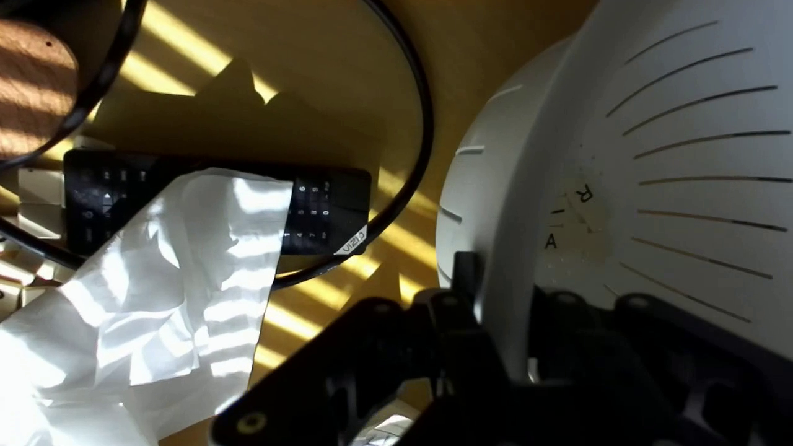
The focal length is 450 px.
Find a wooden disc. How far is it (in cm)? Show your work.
Location: (37, 59)
Edge pixels: (38, 27), (38, 147)
Span in pixels = 147 - 27 = 120 px
Actual span ≈ 5.5 cm
Depth = focal length · actual span / span in pixels = 450 · 5.5 / 120 = 20.6 cm
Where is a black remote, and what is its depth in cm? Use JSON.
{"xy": [114, 180], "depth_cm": 23.2}
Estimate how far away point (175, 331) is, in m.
0.213
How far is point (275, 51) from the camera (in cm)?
27.0
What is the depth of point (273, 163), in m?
0.264
